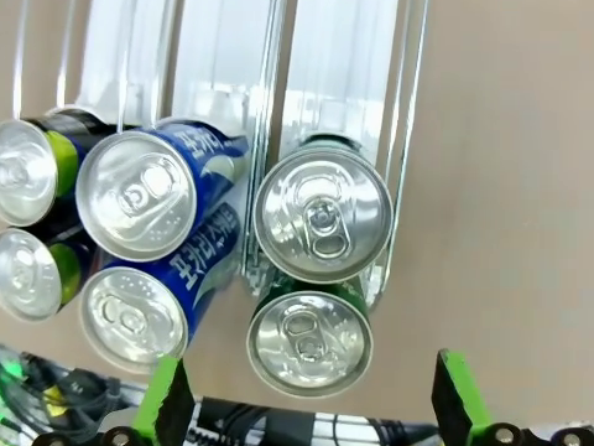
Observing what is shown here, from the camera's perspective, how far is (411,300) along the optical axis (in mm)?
321

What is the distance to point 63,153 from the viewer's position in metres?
0.19

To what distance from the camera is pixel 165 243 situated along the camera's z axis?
0.17m

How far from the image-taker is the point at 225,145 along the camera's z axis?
0.750 feet

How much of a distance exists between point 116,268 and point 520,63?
280 mm

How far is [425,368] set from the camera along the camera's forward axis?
1.102 feet

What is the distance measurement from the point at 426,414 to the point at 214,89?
1.004 ft

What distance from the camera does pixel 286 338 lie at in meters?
0.18

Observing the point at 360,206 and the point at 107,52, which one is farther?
the point at 107,52

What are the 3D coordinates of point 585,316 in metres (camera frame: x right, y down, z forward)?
(0.242, 0.080, 0.317)

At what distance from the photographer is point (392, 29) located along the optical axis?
0.881 feet

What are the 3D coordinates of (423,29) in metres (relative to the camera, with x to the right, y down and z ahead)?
(0.083, -0.128, 0.270)

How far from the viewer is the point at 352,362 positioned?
0.18m

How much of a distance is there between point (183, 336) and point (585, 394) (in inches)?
14.66

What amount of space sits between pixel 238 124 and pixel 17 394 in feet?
1.77

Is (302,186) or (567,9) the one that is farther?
(567,9)

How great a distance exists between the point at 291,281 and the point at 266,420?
403mm

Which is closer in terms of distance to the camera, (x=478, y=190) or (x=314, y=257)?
(x=314, y=257)

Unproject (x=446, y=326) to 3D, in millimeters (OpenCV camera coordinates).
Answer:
(113, 79, 325)

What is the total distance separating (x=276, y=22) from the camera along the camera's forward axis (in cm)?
27.2

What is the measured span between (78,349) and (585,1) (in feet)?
1.64
